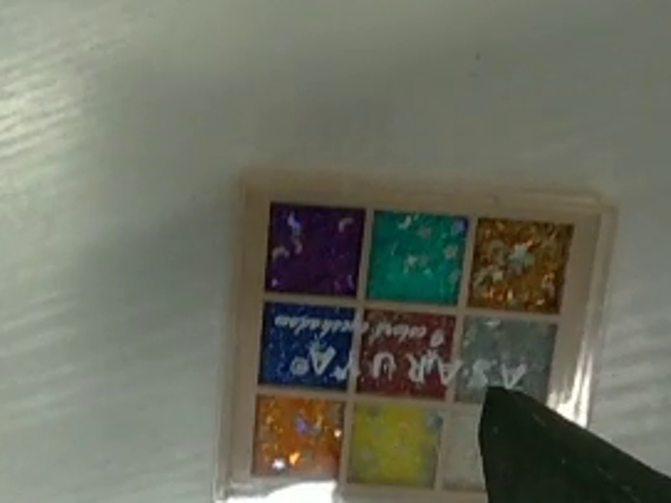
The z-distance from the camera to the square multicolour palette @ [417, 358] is 19.5 cm.
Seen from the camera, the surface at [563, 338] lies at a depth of 19.6 cm.
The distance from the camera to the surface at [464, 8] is 18.2 cm.
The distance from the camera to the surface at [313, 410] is 19.7 cm.
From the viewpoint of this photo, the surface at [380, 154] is 18.7 cm away.
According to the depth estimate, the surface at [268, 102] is 18.5 cm from the camera.
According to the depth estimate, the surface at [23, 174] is 18.6 cm from the camera.
